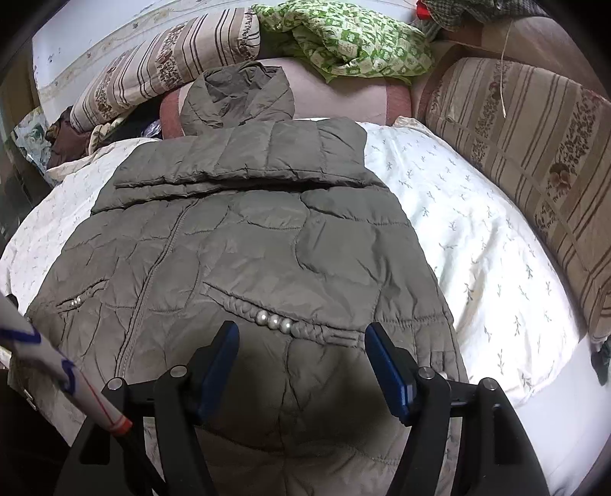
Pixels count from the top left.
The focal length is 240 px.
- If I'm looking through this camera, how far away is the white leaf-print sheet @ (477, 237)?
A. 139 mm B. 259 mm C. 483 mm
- B
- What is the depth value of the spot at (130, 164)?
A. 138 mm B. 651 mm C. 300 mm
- C
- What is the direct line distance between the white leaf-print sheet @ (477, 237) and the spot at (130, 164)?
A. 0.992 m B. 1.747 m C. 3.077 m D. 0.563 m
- D
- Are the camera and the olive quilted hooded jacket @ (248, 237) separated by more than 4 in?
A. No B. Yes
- B
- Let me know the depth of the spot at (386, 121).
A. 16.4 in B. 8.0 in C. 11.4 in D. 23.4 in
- D
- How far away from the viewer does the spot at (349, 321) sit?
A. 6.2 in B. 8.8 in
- A
